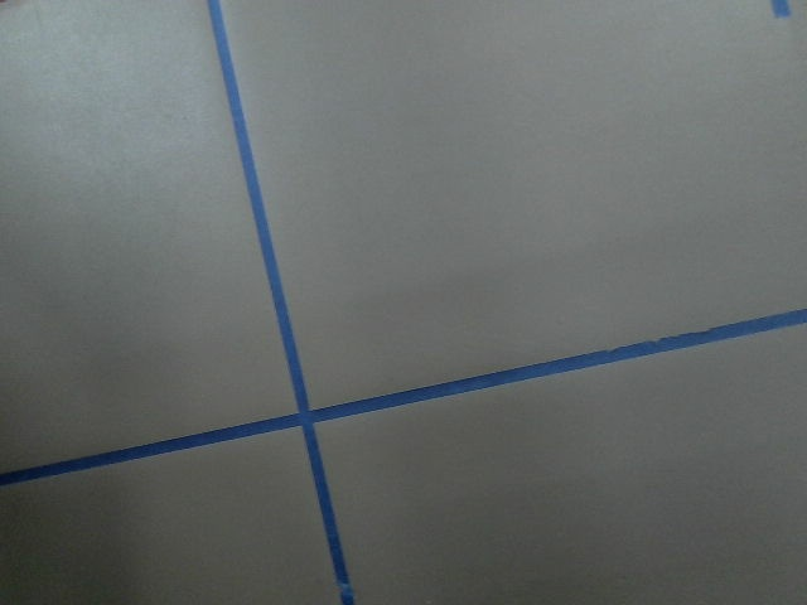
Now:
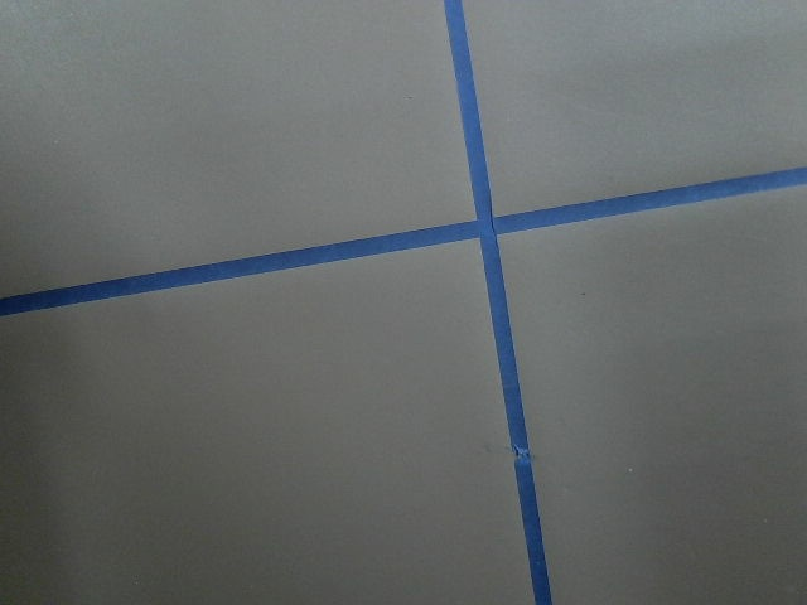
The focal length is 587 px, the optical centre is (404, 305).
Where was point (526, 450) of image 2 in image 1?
[347, 585]
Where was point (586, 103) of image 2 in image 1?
[369, 325]
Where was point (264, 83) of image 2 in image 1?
[152, 327]
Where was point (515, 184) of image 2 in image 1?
[323, 386]
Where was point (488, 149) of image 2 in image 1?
[303, 362]
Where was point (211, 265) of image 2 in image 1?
[125, 452]
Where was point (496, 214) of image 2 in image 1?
[311, 408]
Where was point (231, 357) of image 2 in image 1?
[141, 516]
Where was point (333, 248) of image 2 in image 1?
[203, 438]
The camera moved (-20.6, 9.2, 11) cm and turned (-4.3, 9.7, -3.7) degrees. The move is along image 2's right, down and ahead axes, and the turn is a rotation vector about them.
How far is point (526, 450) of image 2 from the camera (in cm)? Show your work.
In image 1: (347, 585)
Lens distortion: small
Corrected for the turn = (347, 585) rotated by (4.3, -9.7, 3.7) degrees = (231, 534)
Shift in x = 231 − 526 = -295 px
Pixels from centre = 231 − 404 = -173 px
Depth = (focal length × move right − pixels from centre × move ahead) ÷ shift = (587 × (-20.6) − (-173) × 11) ÷ (-295) = (-12092.2 − (-1903)) ÷ (-295) = -10189.2 ÷ (-295) = 34.5 cm
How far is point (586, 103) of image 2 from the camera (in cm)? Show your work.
In image 1: (369, 325)
Lens distortion: small
Corrected for the turn = (369, 325) rotated by (4.3, -9.7, 3.7) degrees = (267, 275)
Shift in x = 267 − 586 = -319 px
Pixels from centre = 267 − 404 = -137 px
Depth = (focal length × move right − pixels from centre × move ahead) ÷ shift = (587 × (-20.6) − (-137) × 11) ÷ (-319) = (-12092.2 − (-1507)) ÷ (-319) = -10585.2 ÷ (-319) = 33.2 cm
